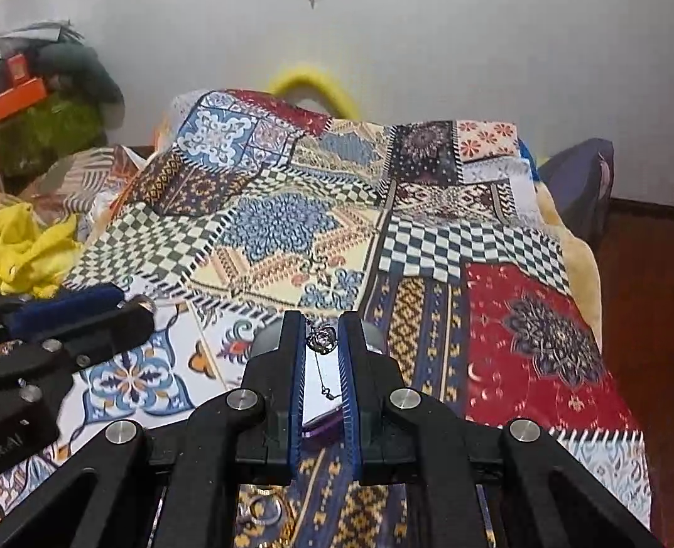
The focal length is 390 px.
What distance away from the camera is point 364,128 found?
0.803m

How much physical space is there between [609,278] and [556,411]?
1.297 m

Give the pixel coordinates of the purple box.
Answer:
[324, 426]

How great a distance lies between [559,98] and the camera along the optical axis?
1.211 metres

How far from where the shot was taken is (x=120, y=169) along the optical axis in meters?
0.945

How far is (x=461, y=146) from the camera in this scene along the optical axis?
688 mm

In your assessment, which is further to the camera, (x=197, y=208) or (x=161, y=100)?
(x=161, y=100)

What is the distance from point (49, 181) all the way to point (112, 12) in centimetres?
86.8

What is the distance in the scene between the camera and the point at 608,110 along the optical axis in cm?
118.5

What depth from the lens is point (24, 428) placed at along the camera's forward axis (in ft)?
0.241

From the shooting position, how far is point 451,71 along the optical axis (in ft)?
4.062

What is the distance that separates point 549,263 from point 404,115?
1.120 metres

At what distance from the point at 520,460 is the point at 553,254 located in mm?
469

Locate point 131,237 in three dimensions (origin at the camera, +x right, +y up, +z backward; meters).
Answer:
(-0.304, 0.048, -0.517)

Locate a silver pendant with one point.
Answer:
(325,339)

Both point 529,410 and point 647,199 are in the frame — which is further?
point 647,199

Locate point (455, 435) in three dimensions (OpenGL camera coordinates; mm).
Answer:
(24, -34, -73)

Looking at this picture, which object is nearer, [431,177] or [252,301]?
[252,301]

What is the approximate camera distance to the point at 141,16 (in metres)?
1.211
